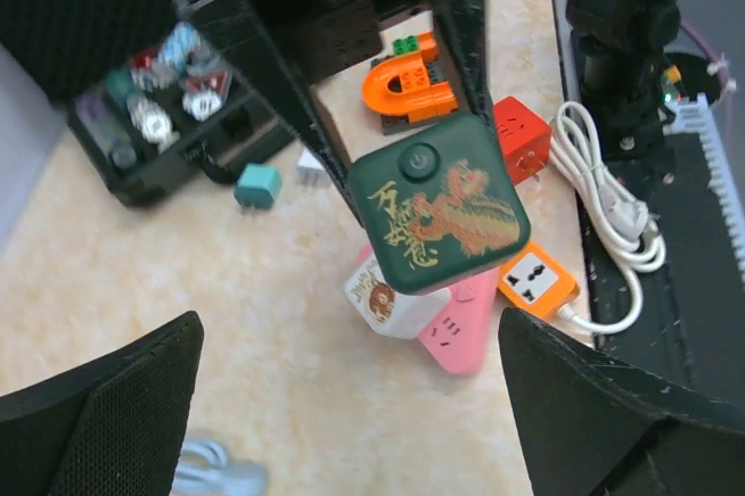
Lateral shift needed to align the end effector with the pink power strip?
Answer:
0.082m right.
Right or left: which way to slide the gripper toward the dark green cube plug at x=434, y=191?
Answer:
Right.
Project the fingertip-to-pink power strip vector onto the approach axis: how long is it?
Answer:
0.130m.
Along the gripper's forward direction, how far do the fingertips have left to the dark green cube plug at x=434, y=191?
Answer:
0.054m.
